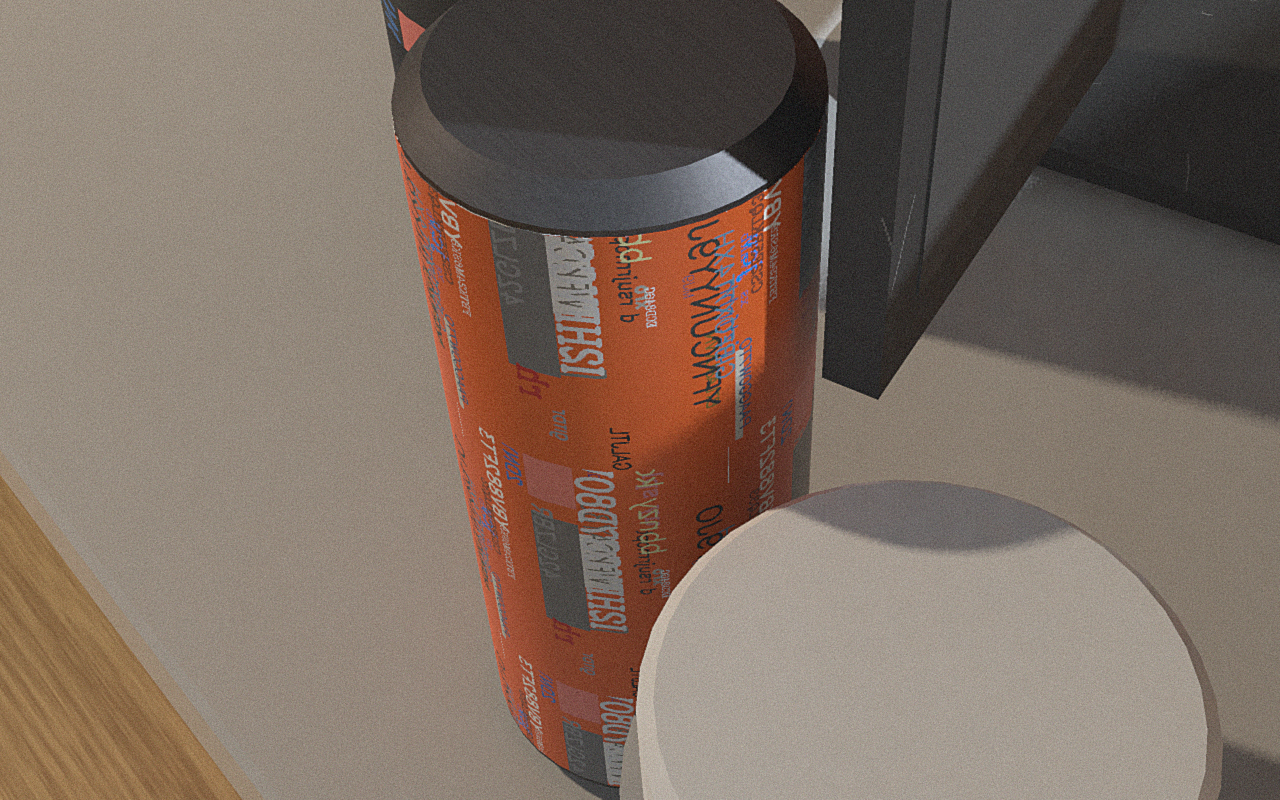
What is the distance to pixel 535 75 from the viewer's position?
0.199 metres

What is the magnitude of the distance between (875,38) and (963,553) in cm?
6.1

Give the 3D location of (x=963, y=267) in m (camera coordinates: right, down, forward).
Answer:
(0.044, -0.018, 0.227)

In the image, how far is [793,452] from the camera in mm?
235

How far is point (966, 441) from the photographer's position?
333 millimetres

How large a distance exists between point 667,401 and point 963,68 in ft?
0.175

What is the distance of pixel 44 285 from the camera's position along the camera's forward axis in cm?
37.5

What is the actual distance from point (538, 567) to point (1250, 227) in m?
0.202

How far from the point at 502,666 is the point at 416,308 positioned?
0.110 meters

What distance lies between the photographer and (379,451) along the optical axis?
338 mm

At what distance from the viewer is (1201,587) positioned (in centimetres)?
30.8

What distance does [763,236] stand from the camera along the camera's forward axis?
19.6 cm

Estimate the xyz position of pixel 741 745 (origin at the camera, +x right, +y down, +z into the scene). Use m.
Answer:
(0.011, 0.037, 0.180)

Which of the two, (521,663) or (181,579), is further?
(181,579)

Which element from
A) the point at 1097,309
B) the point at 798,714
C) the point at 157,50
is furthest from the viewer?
the point at 157,50

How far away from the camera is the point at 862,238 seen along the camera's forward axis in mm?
196

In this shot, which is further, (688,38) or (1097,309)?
(1097,309)
